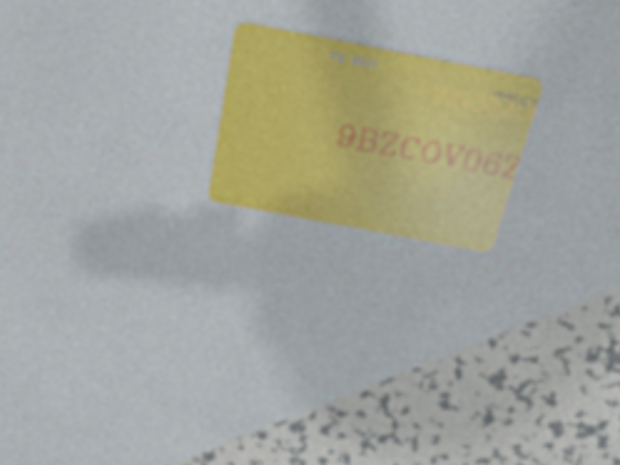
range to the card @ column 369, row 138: 0.29 m
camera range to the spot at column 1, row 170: 0.30 m
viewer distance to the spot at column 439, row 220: 0.31 m
